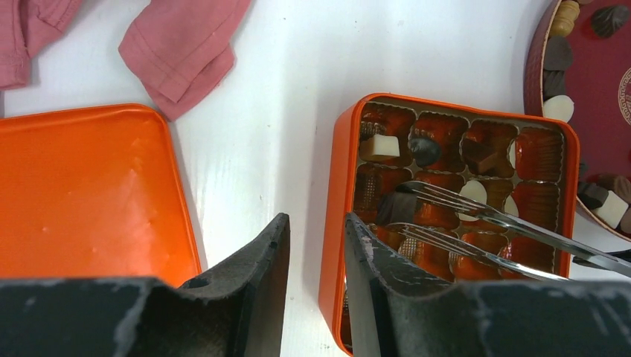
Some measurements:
If you pull the chocolate at (478, 154) toward the centre of the photo, on which side of it are you, right or left?
Left
Should a planner that only sees the right half of the picture be able to grasp the chocolate at (478, 154)?
Yes
